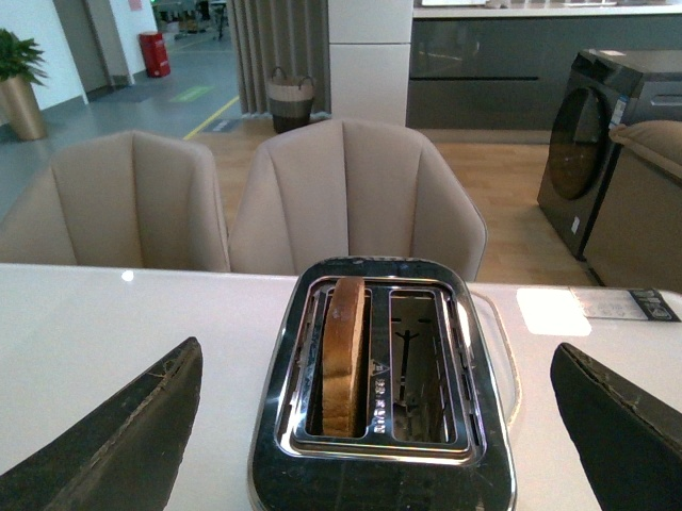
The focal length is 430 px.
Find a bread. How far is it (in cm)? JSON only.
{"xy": [343, 352], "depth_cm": 26.1}
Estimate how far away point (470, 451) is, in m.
0.237
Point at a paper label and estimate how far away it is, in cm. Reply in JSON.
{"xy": [629, 305], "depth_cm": 63.6}
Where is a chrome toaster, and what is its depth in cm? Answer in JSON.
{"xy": [383, 384], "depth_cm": 27.6}
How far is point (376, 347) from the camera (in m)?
0.305
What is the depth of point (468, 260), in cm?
84.5
